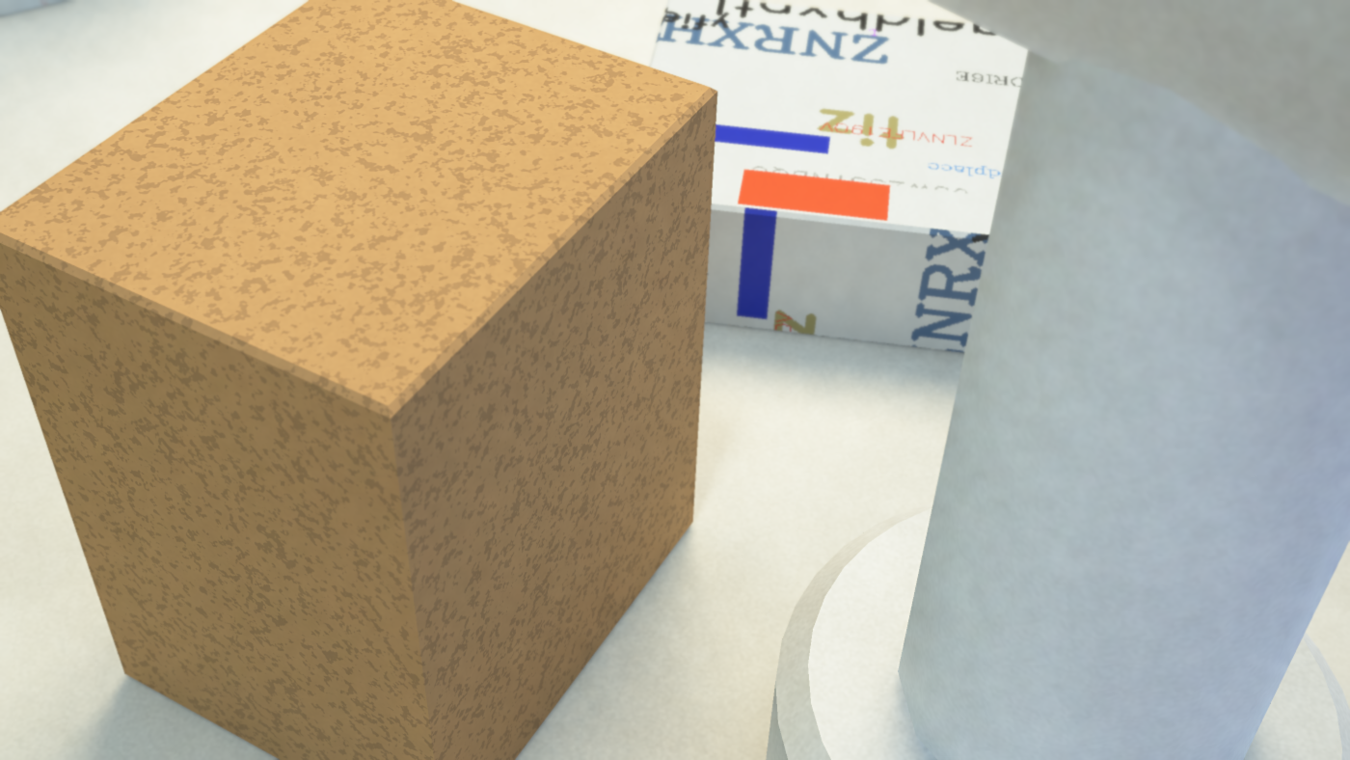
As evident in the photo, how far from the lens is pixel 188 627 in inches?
8.93

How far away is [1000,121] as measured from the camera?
317 mm

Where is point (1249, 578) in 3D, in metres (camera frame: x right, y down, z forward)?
(0.058, 0.020, 0.161)

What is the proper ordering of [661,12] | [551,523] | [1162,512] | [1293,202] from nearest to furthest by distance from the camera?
[1293,202] < [1162,512] < [551,523] < [661,12]

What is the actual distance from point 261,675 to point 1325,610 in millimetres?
171

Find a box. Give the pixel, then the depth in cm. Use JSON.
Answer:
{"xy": [848, 165], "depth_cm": 30.5}

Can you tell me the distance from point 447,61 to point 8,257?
0.063 m

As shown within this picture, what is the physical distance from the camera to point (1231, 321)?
13.8 cm

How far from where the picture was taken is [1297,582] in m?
0.166

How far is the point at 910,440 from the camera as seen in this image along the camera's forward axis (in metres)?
0.293

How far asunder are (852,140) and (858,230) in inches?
1.02

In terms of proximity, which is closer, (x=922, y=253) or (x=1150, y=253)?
(x=1150, y=253)

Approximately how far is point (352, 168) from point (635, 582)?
0.299ft

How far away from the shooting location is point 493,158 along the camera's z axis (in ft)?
0.662

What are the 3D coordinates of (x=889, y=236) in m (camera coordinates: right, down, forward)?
(0.039, -0.026, 0.293)

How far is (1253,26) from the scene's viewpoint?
114 mm

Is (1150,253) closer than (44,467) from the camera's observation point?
Yes

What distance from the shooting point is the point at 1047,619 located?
0.173 m
